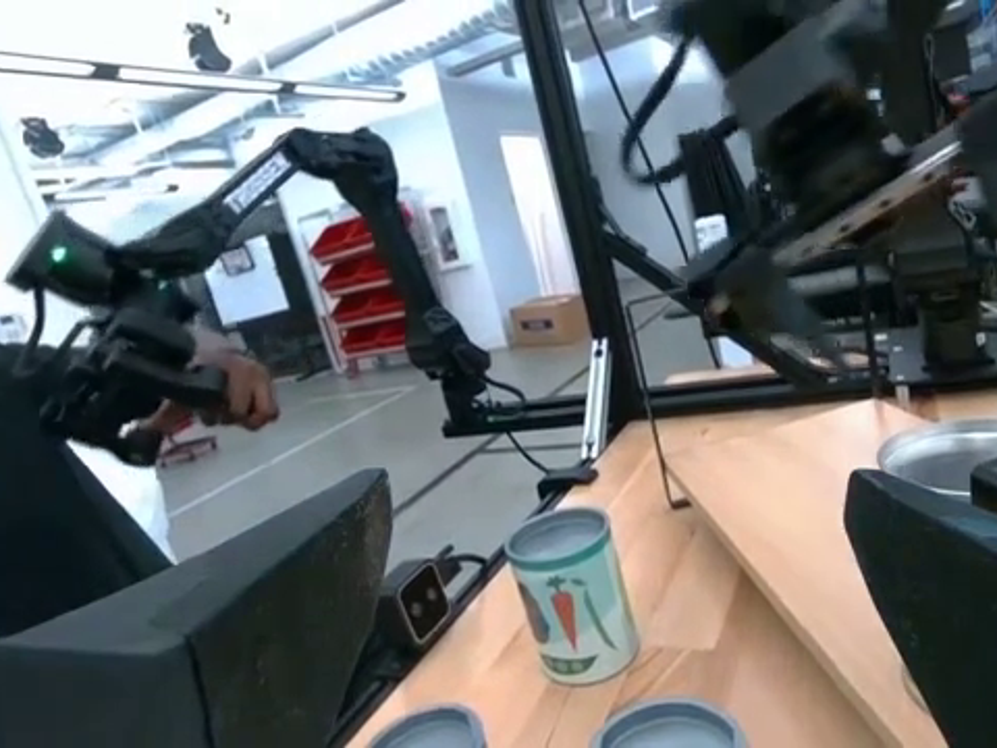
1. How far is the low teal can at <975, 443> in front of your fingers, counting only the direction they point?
12.7 centimeters along the approach axis.
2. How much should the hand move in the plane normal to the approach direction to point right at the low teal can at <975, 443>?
You'd move 14.0 centimeters to the right and 5.3 centimeters down.
